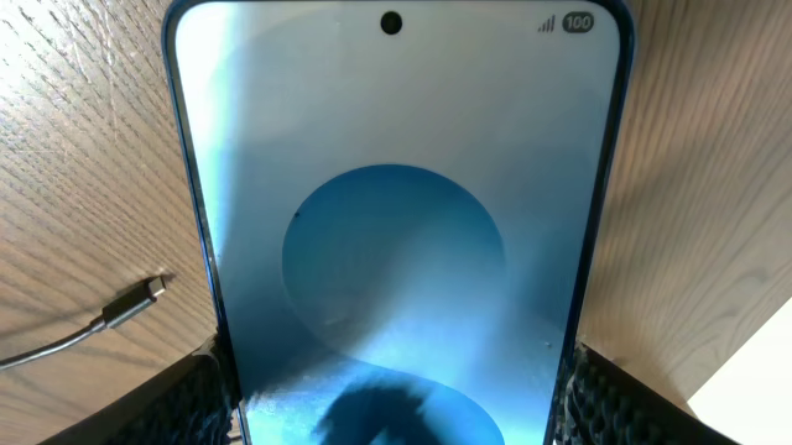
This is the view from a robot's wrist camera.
* **the phone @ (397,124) from gripper fingertips (centimeters):** 5.7
